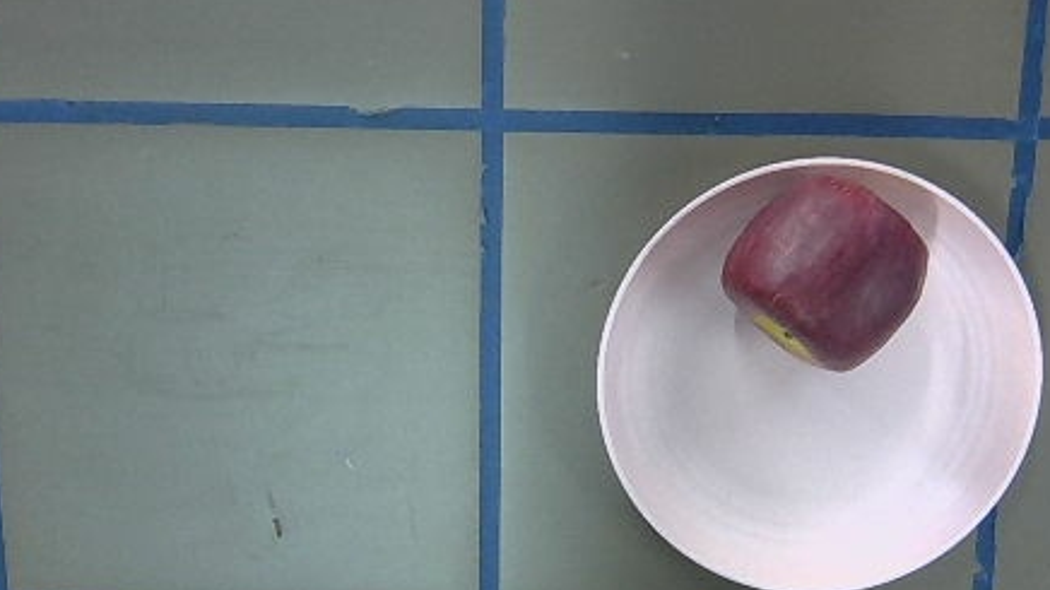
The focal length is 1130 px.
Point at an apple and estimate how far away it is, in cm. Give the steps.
Position in the image: (829, 263)
Opposite edges: (756, 212), (899, 326)
Size in pixels = √((899 - 756)² + (326 - 212)²) = 183 px
Actual size ≈ 7.3 cm
Distance from the camera = focal length × actual size / size in pixels = 1130 × 7.3 / 183 = 45.1 cm
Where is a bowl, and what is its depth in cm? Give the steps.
Position in the image: (798, 478)
Opposite edges: (598, 375), (1041, 375)
Size in pixels = 1041 - 598 = 443 px
Actual size ≈ 19.4 cm
Distance from the camera = focal length × actual size / size in pixels = 1130 × 19.4 / 443 = 49.5 cm
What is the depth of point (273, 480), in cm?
53.0
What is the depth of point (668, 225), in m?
0.478
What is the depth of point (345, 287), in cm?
51.2
